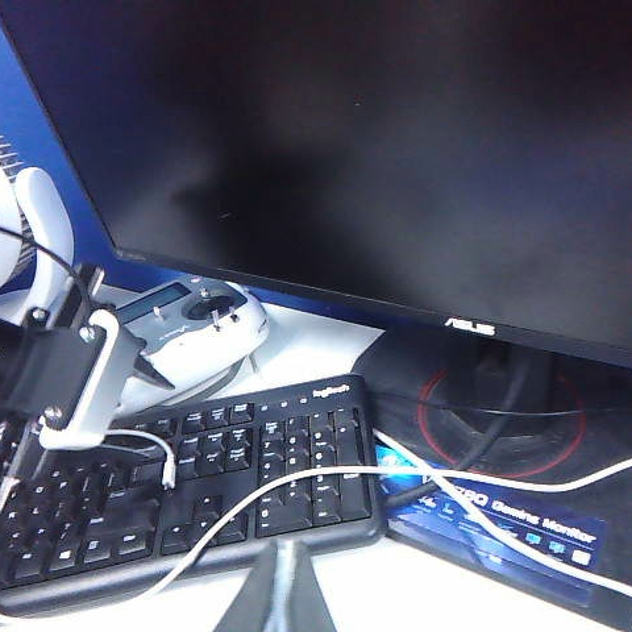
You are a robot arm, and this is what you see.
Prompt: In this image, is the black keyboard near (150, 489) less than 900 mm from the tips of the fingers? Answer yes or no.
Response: Yes

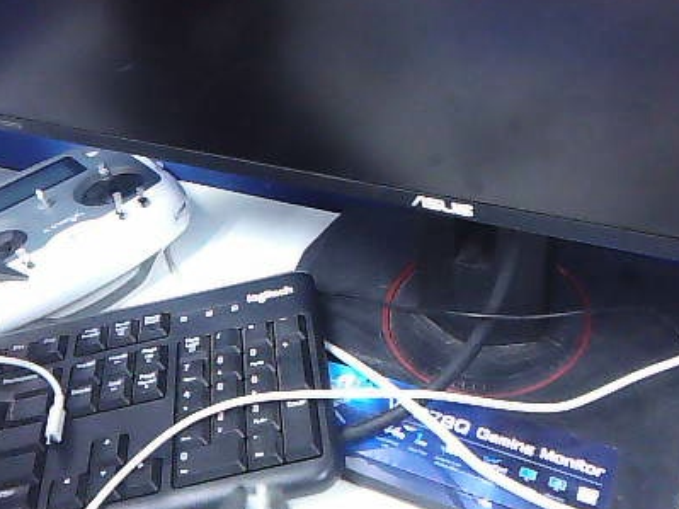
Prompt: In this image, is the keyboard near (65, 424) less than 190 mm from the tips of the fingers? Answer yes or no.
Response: No

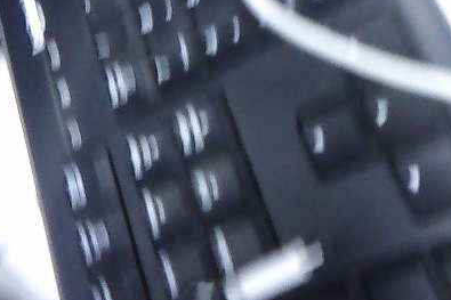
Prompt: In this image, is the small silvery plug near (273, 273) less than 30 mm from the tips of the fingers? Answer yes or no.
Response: No

